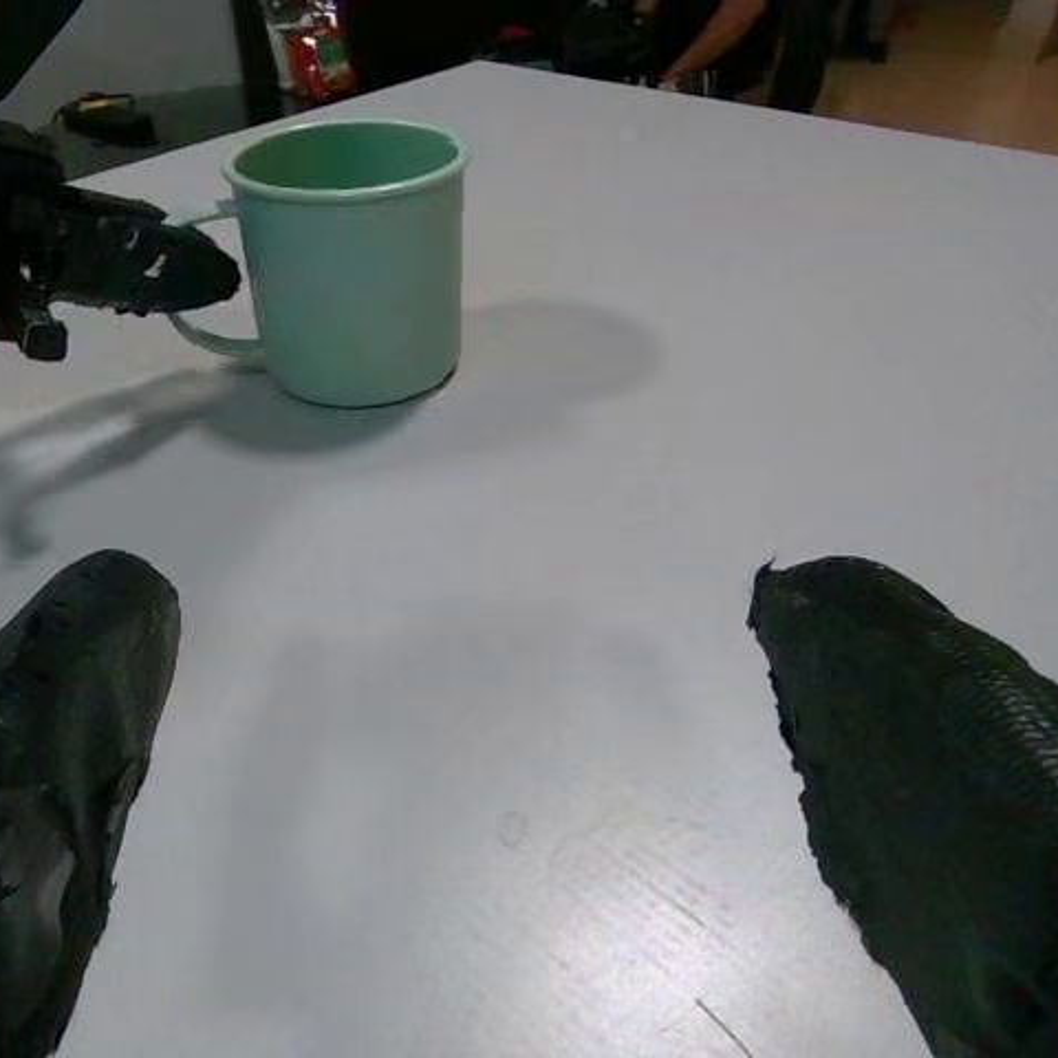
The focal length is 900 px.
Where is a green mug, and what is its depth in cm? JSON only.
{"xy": [347, 208], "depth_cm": 27.9}
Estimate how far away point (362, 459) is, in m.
0.301
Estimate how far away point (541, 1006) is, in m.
0.166
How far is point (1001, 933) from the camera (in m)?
0.063
